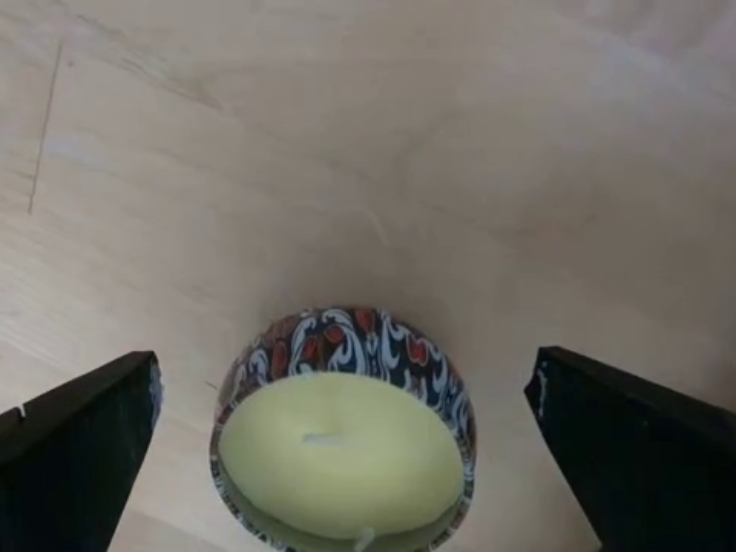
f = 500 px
Question: Please tell me if, in the camera image, the end effector must shift up or down to be aimed at the short round whitish candle near column 344, row 439.
Answer: down

Question: I need the distance between the fingertips and the round patterned candle tin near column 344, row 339.
Answer: roughly 0.006 m

